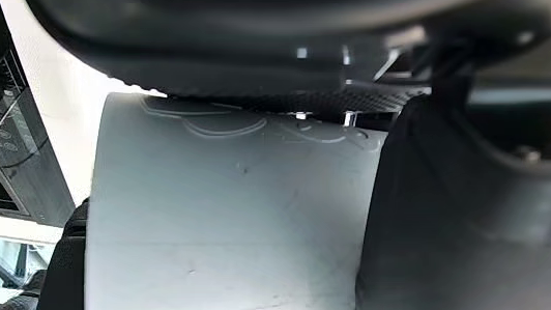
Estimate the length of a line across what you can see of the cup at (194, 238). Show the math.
Actual size ≈ 5.2 cm
Edge pixels: (88, 223), (358, 262)
Size in pixels = √((358 − 88)² + (262 − 223)²) = 273 px
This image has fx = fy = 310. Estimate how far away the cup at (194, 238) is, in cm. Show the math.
Depth = focal length × actual size ÷ size in pixels = 310 × 5.2 ÷ 273 = 5.9 cm
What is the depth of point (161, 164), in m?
0.060
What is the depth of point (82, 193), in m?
0.437
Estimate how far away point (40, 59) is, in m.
0.256
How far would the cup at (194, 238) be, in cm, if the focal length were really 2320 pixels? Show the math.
Depth = focal length × actual size ÷ size in pixels = 2320 × 5.2 ÷ 273 = 44.2 cm
